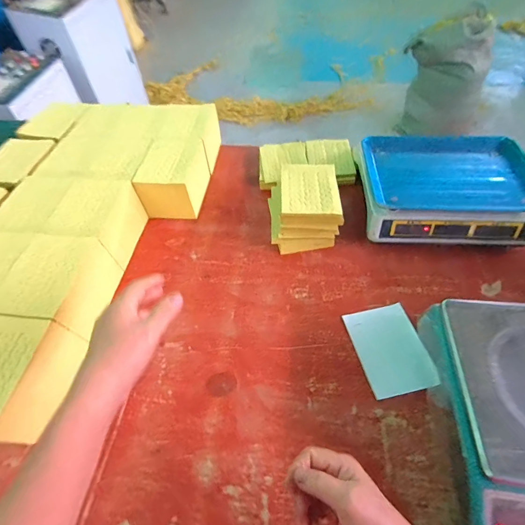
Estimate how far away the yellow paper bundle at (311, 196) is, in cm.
68.0
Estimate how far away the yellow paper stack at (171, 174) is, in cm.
77.2
